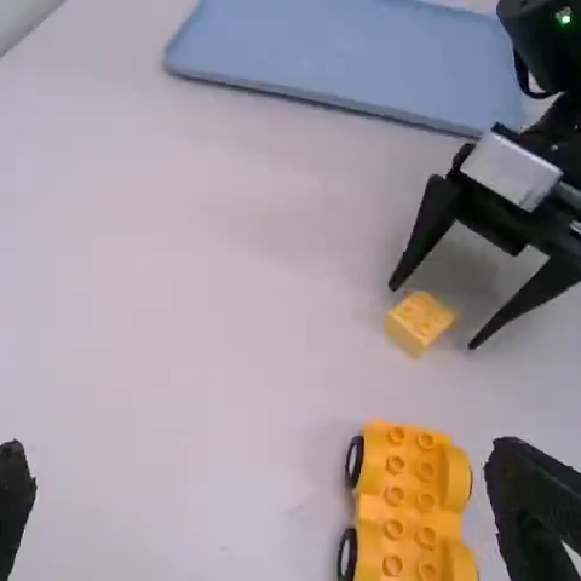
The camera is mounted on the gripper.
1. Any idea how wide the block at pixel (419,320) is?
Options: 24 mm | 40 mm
40 mm
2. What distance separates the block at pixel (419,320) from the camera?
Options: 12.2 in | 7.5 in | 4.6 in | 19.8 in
12.2 in
